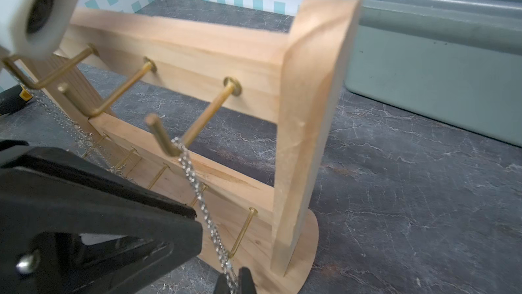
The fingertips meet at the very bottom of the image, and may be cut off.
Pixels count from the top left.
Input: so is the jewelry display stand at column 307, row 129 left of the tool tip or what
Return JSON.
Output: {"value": false}
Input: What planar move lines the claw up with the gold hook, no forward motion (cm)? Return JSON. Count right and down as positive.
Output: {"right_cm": -1.7, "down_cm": -7.1}
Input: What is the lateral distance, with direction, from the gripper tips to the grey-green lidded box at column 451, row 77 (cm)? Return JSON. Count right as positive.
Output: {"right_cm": 21.0}
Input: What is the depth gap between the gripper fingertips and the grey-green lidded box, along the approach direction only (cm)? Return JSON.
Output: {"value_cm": 16.5}
